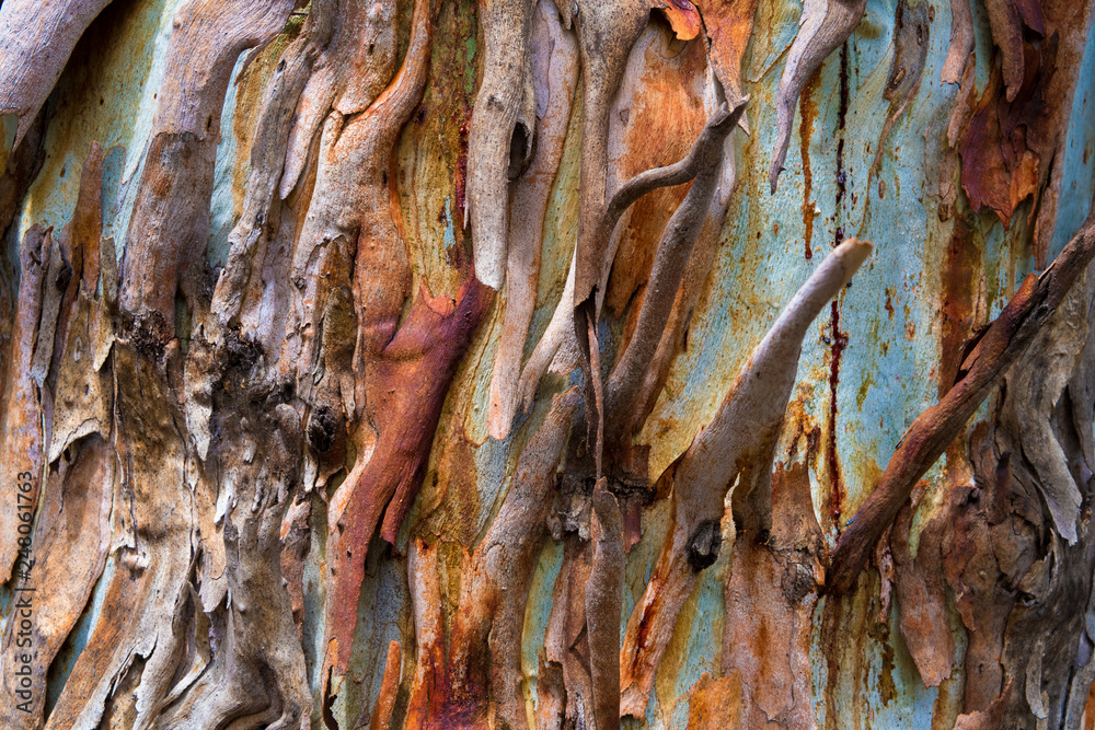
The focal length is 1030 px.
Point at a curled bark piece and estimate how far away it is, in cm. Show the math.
Pixel: (722, 472)
Edge pixels: (623, 711), (850, 239)
Span in pixels = sqrt((850 - 623)^2 + (711 - 239)^2) = 524 px
Real span ≈ 37.0 cm
Depth = focal length * real span / span in pixels = 1030 * 37.0 / 524 = 72.7 cm
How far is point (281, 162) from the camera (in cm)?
79.6
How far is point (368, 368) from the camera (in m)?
0.77
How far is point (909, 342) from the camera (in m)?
0.76
